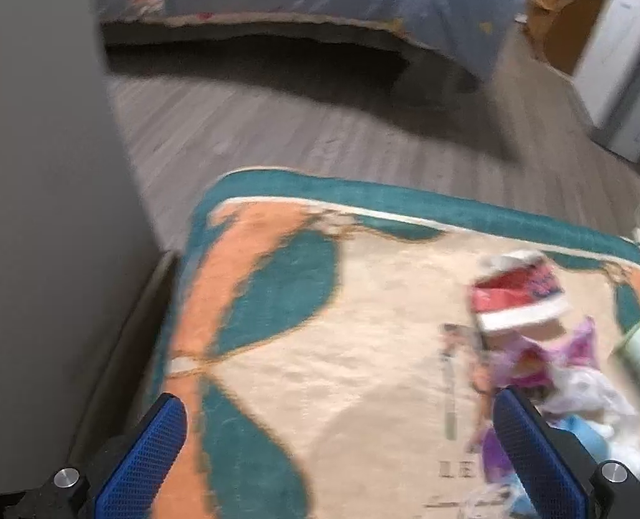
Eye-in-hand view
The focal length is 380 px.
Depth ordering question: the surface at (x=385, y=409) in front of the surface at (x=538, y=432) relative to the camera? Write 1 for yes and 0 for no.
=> 0
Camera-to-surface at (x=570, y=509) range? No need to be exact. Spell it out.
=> five centimetres
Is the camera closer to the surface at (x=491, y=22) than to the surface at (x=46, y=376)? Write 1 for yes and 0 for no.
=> 0
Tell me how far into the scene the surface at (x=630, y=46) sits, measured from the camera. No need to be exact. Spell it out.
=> seventy-six centimetres
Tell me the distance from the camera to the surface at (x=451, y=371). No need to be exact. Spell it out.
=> twenty-eight centimetres
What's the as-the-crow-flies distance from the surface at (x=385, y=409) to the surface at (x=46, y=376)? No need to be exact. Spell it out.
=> thirty-three centimetres
